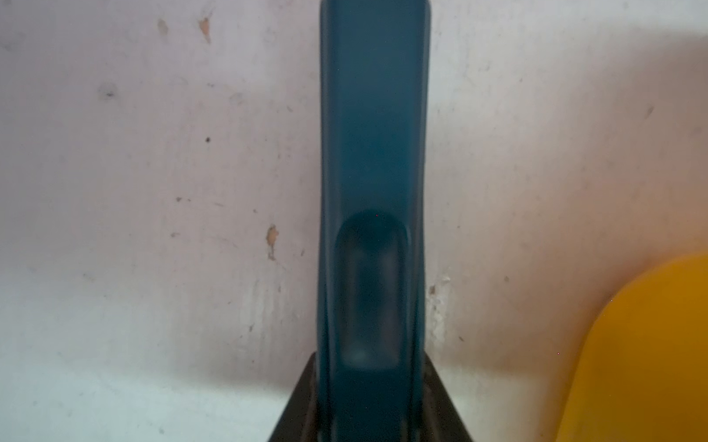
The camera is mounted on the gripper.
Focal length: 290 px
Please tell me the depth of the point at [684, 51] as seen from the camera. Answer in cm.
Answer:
roughly 8.3 cm
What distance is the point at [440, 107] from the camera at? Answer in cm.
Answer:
roughly 8.7 cm
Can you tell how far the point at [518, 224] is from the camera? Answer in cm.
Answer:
roughly 9.4 cm
